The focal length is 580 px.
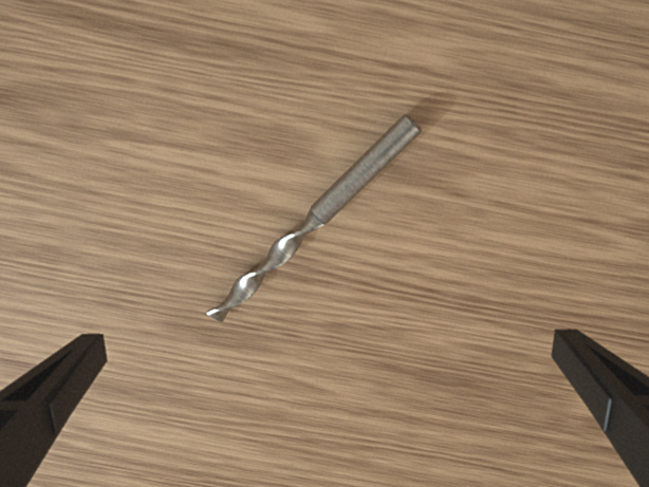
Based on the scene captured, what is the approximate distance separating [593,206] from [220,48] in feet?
0.422

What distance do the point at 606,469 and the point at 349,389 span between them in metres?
0.106

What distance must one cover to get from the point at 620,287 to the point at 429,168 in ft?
0.260

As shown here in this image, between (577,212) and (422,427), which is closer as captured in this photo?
(577,212)

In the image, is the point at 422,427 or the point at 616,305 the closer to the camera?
the point at 616,305

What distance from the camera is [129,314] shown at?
0.209 m

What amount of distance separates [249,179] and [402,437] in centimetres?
11.6

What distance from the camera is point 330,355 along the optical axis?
0.695 ft

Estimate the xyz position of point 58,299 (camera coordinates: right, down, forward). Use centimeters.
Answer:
(-9.6, 2.0, 20.7)

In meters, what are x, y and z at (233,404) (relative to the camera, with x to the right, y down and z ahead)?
(-0.035, 0.062, 0.221)

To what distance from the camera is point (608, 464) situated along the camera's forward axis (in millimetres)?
225

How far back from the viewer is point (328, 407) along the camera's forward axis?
22.0 cm

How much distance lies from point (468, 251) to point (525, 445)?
0.085 meters

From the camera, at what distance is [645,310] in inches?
7.89

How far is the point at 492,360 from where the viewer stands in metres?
0.210

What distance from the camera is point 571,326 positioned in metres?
0.204

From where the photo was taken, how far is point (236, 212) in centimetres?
19.3

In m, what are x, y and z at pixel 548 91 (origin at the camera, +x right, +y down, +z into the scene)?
(0.068, -0.046, 0.175)

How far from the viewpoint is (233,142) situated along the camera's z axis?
18.5cm

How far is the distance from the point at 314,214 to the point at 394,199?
2.7 centimetres
